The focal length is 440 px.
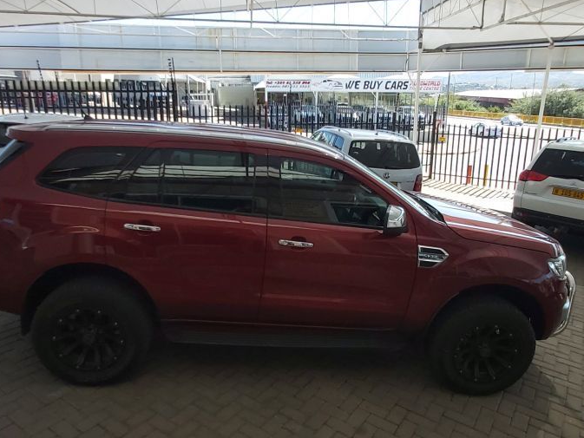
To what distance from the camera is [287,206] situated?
310cm

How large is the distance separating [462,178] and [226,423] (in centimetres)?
1294

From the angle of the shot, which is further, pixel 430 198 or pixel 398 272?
pixel 430 198

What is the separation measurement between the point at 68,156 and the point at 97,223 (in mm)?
529

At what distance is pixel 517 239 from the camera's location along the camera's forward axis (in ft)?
10.7

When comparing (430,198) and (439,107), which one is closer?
(430,198)

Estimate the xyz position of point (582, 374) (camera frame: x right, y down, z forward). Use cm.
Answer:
(242, 130, 376)

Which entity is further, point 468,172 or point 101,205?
point 468,172

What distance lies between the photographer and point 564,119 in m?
35.3

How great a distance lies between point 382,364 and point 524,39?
13148 mm

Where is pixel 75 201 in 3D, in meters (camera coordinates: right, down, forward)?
(-1.44, -0.12, 2.93)

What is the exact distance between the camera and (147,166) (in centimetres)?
305

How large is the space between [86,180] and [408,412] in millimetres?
2742

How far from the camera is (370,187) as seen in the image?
10.5 ft

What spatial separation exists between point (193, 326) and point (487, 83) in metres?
61.3

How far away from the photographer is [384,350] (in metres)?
3.52

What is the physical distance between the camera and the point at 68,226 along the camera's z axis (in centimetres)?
289

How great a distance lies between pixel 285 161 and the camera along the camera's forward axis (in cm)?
318

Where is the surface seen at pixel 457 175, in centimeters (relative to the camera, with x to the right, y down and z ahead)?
(532, -140, 1432)

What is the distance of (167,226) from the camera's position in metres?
2.95

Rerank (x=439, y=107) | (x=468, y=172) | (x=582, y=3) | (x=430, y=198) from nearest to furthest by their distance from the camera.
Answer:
(x=430, y=198) < (x=582, y=3) < (x=468, y=172) < (x=439, y=107)

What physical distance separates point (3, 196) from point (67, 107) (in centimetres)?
857

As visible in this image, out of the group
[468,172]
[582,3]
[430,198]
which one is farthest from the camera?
[468,172]
